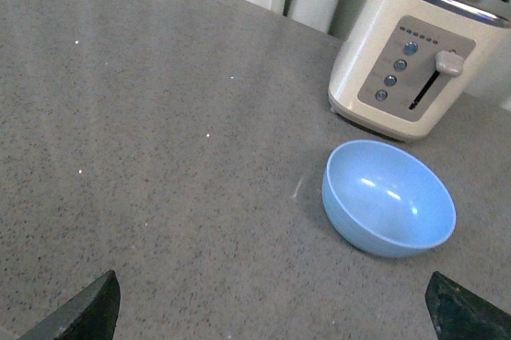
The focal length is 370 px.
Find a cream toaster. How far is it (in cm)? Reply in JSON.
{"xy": [422, 37], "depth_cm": 40.2}
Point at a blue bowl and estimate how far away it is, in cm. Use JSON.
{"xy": [387, 202], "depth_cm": 41.2}
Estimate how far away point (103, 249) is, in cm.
31.6
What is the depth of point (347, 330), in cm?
31.6
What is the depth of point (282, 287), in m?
0.330
